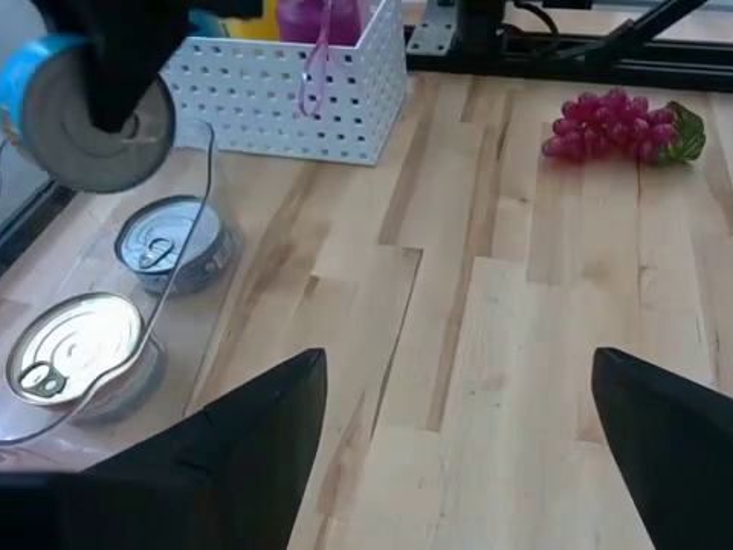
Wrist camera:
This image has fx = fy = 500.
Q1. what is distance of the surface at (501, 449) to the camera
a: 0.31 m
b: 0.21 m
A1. a: 0.31 m

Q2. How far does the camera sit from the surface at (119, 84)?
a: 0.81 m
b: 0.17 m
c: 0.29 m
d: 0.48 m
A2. c: 0.29 m

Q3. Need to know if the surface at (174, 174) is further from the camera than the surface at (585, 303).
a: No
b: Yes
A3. b: Yes

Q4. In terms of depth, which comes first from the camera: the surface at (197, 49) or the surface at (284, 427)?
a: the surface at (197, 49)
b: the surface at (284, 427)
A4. b: the surface at (284, 427)

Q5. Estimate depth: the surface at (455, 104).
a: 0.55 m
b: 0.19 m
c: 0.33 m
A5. a: 0.55 m

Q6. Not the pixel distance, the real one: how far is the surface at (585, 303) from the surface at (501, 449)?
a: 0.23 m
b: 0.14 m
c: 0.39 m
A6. b: 0.14 m

